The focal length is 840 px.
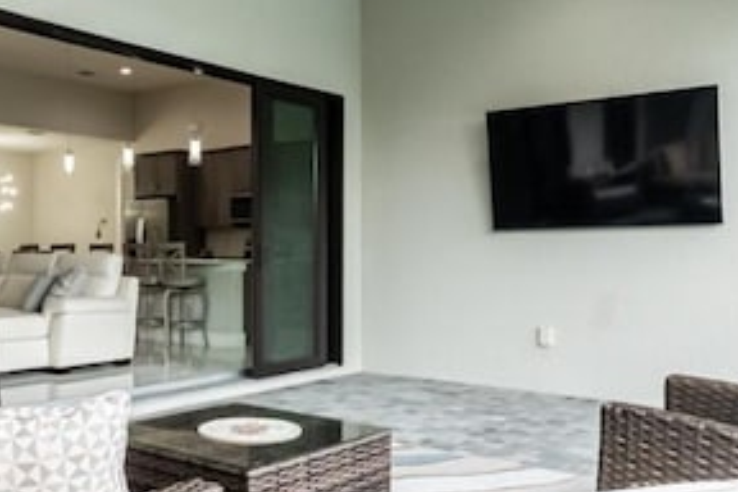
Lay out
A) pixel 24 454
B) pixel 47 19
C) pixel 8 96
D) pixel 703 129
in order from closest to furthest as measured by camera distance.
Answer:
pixel 24 454 < pixel 47 19 < pixel 703 129 < pixel 8 96

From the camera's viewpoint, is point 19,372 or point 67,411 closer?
point 67,411

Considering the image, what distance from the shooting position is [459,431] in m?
4.47

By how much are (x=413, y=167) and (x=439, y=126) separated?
0.37m

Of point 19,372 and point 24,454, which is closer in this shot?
point 24,454

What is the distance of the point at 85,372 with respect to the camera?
257 inches

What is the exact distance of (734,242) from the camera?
17.4 feet

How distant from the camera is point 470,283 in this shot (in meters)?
6.19

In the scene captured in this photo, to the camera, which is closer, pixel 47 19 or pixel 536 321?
pixel 47 19

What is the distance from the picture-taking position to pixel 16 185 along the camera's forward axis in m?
12.3

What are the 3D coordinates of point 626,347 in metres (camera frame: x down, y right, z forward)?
(0.65, 1.63, 5.58)

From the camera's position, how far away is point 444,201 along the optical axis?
6.33 meters

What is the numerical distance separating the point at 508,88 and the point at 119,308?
140 inches

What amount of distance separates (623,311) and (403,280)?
164 cm

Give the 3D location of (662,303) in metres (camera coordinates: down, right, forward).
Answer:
(0.36, 1.82, 5.49)

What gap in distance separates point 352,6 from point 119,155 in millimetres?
5676

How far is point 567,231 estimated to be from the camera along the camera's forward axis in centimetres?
582

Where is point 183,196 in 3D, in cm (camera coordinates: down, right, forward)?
(-60, -225, 991)

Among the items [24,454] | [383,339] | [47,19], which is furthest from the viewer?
[383,339]

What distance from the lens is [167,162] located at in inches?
391

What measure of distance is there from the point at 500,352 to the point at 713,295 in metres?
1.42

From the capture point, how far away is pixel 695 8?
5.40 meters

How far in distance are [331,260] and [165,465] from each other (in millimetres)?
4202
